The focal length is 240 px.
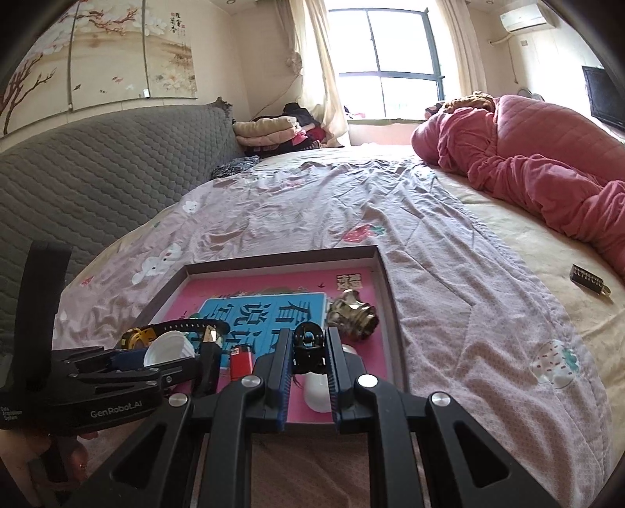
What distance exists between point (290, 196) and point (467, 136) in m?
0.638

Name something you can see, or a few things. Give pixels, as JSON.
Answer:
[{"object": "small dark tag", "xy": [588, 278]}, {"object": "grey padded headboard", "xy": [98, 164]}]

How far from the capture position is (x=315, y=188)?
648 millimetres

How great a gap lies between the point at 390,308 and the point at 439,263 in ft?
0.478

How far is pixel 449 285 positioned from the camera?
0.264 metres

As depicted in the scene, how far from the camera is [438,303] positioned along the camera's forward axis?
0.789 ft

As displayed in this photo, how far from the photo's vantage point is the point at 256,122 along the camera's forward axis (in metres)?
1.632

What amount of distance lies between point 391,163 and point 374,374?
85.1cm

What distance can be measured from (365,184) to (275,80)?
248.6 cm

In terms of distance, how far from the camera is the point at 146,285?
0.371m

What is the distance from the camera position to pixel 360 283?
289mm

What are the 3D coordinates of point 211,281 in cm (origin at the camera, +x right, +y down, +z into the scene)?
(-15.2, 1.3, 35.0)

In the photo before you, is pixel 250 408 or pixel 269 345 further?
pixel 269 345

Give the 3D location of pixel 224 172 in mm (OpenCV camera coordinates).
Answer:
(-517, -615, 1301)

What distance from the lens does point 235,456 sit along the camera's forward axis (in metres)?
0.047

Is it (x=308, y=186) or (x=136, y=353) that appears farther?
(x=308, y=186)

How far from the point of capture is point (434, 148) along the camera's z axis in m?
0.761

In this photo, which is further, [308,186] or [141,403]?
[308,186]
